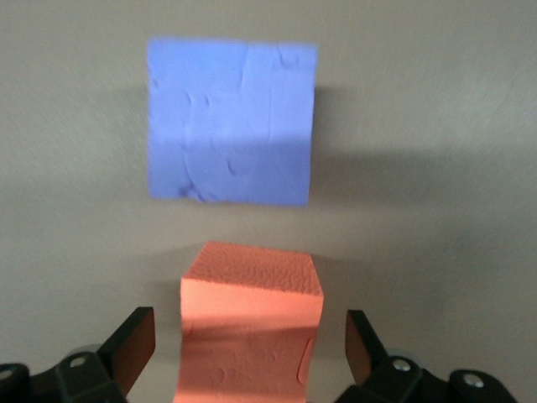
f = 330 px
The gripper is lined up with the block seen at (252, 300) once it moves 3mm to the right and 27mm up.
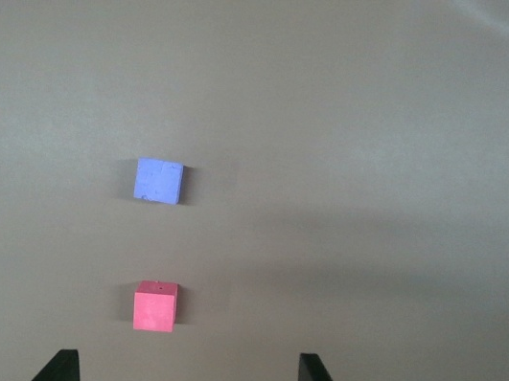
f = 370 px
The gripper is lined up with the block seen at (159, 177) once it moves 66mm to the left and 110mm up.
